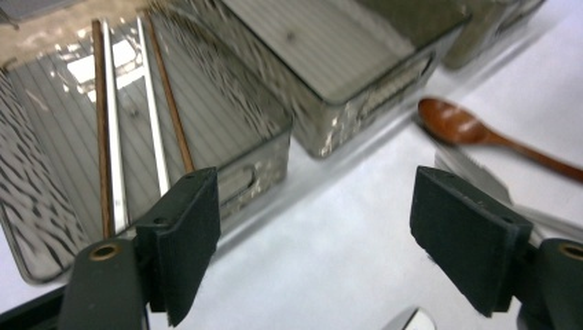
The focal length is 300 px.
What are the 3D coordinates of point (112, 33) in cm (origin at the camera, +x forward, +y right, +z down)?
(30.6, -18.5, -13.6)

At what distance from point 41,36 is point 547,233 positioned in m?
0.48

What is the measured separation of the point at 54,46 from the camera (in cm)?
29.4

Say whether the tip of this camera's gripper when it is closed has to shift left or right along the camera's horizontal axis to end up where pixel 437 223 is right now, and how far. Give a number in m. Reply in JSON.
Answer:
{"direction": "right", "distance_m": 0.034}

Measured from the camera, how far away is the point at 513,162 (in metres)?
0.26

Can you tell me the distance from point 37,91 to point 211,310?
25.3 cm

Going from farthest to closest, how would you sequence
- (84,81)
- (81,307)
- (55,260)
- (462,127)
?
(84,81) > (462,127) > (55,260) > (81,307)

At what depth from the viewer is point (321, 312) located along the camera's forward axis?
20.2 cm

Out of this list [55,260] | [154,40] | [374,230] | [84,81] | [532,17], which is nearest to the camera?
[55,260]

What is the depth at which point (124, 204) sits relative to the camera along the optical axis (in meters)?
0.22

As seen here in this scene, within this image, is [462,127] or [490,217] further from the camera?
[462,127]

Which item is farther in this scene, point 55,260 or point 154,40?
point 154,40

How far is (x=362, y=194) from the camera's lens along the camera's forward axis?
24.2 centimetres

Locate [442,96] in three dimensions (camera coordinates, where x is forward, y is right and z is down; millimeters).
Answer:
(290, 147, -67)

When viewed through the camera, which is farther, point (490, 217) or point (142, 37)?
point (142, 37)

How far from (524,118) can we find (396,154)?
139mm

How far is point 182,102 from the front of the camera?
0.27 metres

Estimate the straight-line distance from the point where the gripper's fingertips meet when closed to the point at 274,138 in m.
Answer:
0.07

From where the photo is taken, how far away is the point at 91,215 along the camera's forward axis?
221 millimetres

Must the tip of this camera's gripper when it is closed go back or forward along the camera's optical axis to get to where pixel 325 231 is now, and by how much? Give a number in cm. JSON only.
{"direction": "forward", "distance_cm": 11.3}

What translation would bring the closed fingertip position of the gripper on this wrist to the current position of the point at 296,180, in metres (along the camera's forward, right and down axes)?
(0.131, -0.005, 0.005)

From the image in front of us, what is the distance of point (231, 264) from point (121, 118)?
0.16 meters

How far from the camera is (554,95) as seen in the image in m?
0.30

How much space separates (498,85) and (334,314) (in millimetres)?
275

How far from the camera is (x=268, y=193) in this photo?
23.8cm

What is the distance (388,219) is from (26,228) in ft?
0.75

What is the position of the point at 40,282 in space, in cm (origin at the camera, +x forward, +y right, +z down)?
(13.5, -11.4, 5.3)
